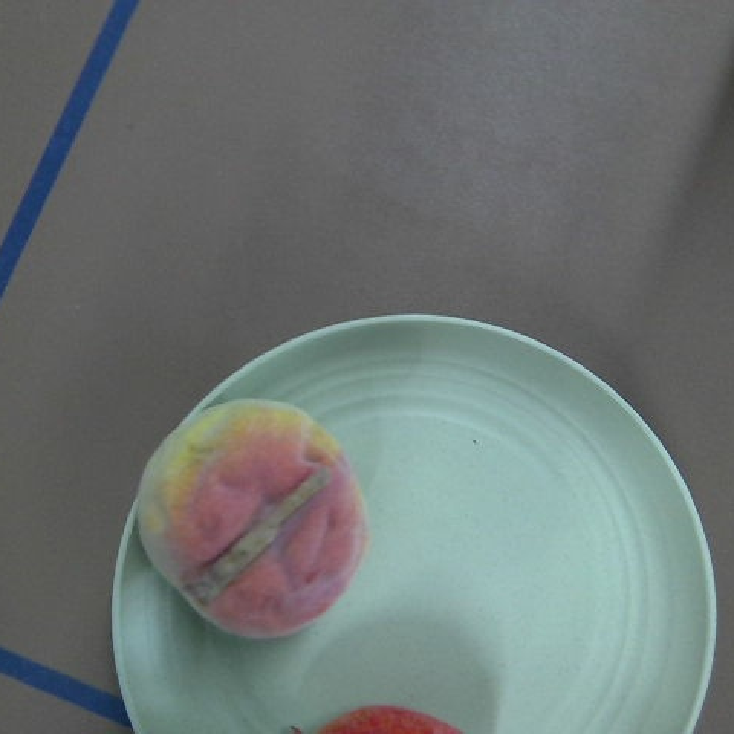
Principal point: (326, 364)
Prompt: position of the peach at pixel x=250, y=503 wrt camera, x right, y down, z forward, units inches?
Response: [-1.0, 1.8, 9.0]

